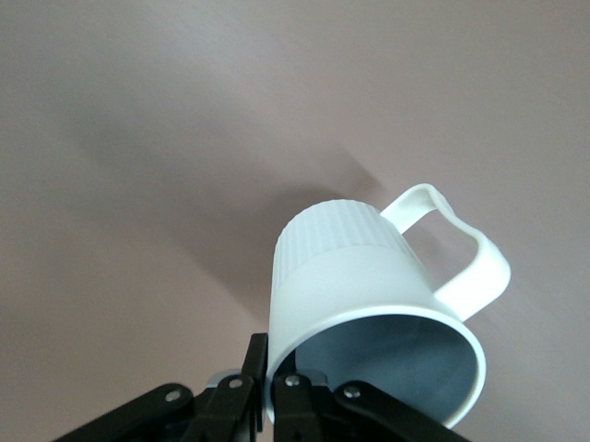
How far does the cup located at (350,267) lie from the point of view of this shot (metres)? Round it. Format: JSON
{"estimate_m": 0.14}

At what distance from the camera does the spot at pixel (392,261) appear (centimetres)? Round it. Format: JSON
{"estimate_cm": 14}

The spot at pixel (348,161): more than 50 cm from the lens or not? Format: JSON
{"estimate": false}

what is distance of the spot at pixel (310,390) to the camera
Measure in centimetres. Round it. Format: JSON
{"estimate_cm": 11}

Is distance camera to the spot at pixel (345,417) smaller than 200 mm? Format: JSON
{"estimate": true}

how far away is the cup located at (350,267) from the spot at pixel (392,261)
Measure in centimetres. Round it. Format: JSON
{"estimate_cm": 2}

